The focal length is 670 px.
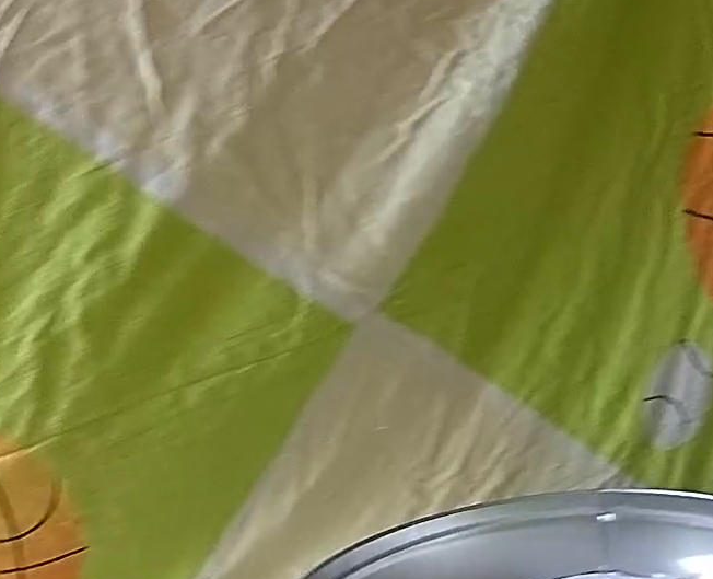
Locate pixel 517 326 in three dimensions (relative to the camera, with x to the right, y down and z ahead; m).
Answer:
(0.100, 0.020, 0.408)

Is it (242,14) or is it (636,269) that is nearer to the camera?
(242,14)

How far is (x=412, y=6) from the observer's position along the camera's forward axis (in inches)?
14.77

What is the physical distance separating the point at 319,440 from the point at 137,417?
0.106 metres

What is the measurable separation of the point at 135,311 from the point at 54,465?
0.099 metres

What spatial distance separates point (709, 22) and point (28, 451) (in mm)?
543

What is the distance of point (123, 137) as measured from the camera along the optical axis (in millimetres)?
339

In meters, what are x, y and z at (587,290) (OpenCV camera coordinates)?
(0.148, -0.005, 0.414)

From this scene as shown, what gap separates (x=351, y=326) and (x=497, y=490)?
0.469 ft

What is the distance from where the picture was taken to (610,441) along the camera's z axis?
41.4cm

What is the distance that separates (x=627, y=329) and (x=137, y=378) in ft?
0.998

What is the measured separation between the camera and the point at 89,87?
33.6cm

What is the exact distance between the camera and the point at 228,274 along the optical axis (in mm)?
352

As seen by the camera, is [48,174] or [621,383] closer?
[48,174]

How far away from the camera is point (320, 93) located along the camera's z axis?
1.189ft

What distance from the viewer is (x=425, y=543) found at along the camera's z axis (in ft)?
1.135

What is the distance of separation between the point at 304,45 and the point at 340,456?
0.238m

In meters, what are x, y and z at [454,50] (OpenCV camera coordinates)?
(0.061, -0.143, 0.381)

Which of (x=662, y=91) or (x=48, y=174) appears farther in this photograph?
(x=662, y=91)

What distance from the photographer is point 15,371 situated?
1.067ft

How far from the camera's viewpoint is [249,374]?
35.9 centimetres
